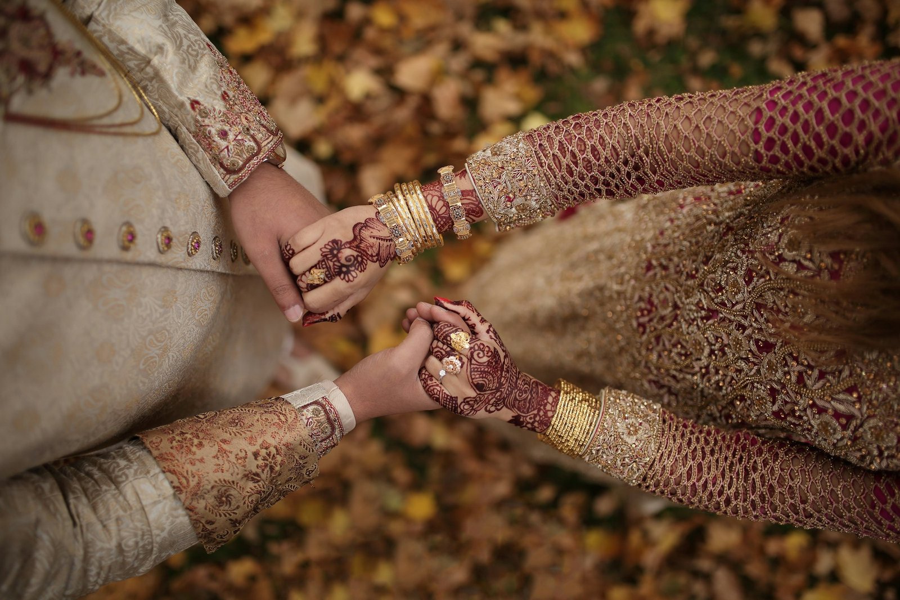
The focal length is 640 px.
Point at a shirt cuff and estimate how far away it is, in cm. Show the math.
Location: (323, 413)
Edge pixels: (309, 385), (338, 442)
Apparent size = √((338 - 309)² + (442 - 385)²) = 64 px
True size ≈ 6.5 cm
Depth = focal length × true size / apparent size = 640 × 6.5 / 64 = 65.0 cm
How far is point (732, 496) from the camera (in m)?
0.652
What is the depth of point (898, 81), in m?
0.521
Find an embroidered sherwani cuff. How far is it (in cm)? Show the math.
Location: (235, 464)
Edge pixels: (172, 484), (310, 437)
Apparent size = √((310 - 172)² + (484 - 437)²) = 146 px
True size ≈ 13.7 cm
Depth = focal length × true size / apparent size = 640 × 13.7 / 146 = 60.1 cm
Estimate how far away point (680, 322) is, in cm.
67.4
